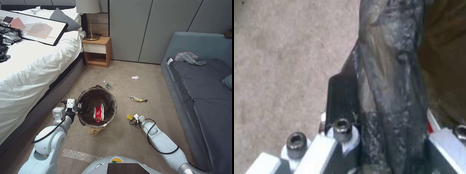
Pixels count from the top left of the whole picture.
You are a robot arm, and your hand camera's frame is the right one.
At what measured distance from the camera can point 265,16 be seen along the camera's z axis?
76.0 centimetres

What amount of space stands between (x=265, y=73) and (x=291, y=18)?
179mm

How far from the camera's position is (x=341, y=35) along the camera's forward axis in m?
0.72

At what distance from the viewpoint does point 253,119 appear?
1.927 feet

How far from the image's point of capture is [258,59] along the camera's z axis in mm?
675

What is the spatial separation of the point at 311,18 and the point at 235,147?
0.37 metres

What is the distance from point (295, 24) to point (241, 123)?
28.7cm

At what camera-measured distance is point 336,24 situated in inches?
29.40

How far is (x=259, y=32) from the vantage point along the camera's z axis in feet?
2.38

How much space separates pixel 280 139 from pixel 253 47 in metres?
0.26

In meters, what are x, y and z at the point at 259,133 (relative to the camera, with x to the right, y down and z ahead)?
(-0.217, 0.083, 0.571)

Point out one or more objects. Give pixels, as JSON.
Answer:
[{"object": "liner", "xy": [397, 30]}]

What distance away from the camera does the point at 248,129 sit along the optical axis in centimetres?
57.6

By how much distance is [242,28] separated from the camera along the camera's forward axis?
73.4cm

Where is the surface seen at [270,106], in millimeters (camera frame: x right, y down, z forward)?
(-203, 37, 606)
